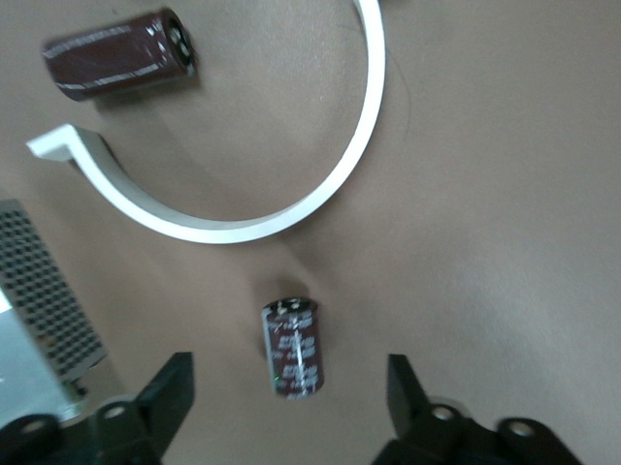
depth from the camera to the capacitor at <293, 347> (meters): 0.193
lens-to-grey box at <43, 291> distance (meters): 0.210
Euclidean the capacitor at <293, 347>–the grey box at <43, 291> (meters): 0.146
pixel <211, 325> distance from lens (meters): 0.222
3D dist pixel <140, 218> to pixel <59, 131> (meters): 0.056
